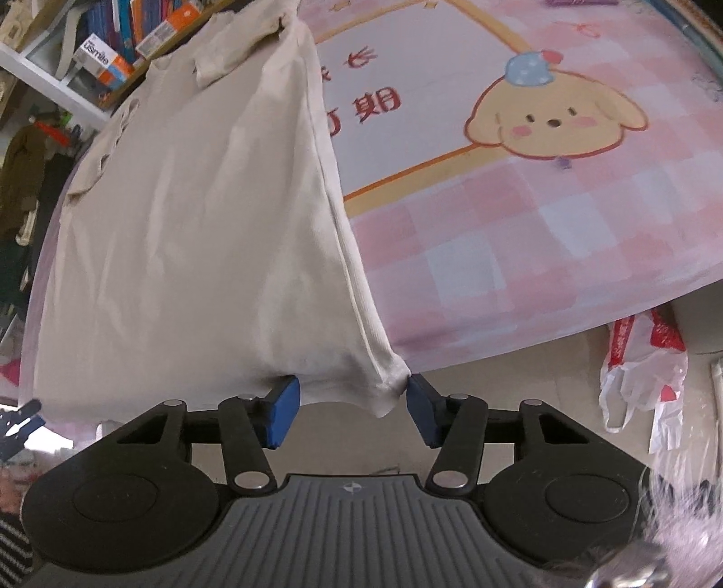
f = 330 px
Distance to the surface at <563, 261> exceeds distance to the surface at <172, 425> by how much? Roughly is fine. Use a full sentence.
Relative to the surface at <172, 425>, the surface at <563, 261> is further back by 5cm.
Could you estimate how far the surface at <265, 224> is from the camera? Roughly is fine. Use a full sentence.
The surface at <265, 224> lies at roughly 18cm from the camera.
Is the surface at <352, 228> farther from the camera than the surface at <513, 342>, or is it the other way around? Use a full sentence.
Comparing how far the surface at <352, 228> and the surface at <513, 342> are from the camera, the farther is the surface at <352, 228>.
